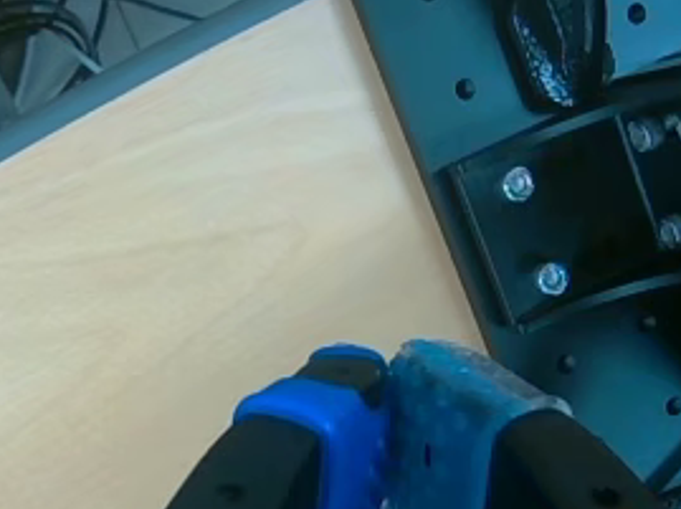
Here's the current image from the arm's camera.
**Question:** Depth to pixel x=512, y=145, please. No need to be exact.
**Answer:** 30 centimetres

**Question:** Checking: how far is pixel x=545, y=500 from my camera right now? No need to be exact.
**Answer:** 9 centimetres

**Question:** the depth at pixel x=145, y=100? No need to be exact.
**Answer:** 28 centimetres

